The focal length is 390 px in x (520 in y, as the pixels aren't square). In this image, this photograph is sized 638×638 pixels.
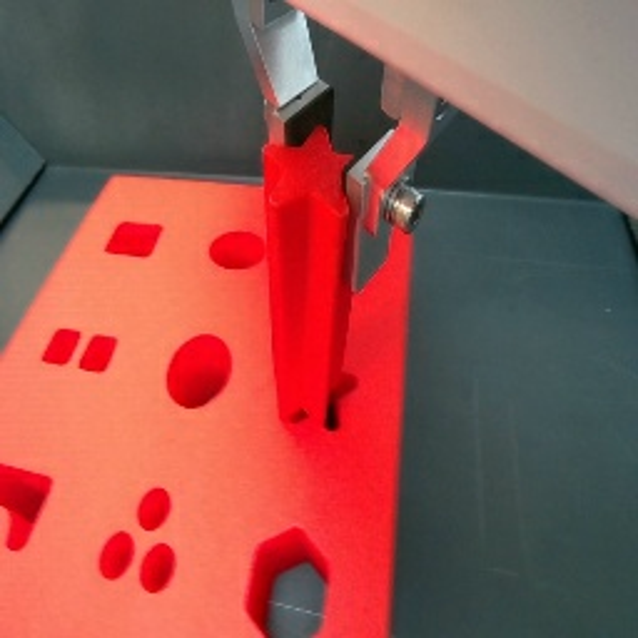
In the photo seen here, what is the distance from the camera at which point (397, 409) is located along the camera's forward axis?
7.62 inches

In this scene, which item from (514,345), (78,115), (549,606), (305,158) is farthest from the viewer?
(78,115)

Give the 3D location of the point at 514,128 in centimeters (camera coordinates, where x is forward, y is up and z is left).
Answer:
(6.6, 2.5, -3.5)

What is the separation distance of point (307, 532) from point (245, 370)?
0.073 metres

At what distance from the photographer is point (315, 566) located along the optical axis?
197mm

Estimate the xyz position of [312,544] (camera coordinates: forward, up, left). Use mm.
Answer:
(171, -75, 0)

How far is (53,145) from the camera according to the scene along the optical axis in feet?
1.278

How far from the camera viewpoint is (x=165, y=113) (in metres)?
0.343

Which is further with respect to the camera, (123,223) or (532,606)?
(123,223)

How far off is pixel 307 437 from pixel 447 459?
9.3cm

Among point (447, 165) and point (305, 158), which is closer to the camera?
point (305, 158)

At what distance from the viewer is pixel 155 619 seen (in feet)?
0.518

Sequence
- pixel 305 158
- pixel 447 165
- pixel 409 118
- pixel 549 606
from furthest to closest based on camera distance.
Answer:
1. pixel 447 165
2. pixel 549 606
3. pixel 305 158
4. pixel 409 118

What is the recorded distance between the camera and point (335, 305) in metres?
0.142

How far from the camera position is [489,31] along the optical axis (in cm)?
6.2

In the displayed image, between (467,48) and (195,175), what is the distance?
0.347m

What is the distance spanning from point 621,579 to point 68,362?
0.308m

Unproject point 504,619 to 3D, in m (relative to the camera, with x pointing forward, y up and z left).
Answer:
(0.191, -0.112, -0.096)

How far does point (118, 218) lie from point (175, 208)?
0.041 meters

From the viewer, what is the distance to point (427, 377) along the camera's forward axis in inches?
10.09

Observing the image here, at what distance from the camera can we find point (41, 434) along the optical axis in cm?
20.1

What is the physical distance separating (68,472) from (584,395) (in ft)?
0.975
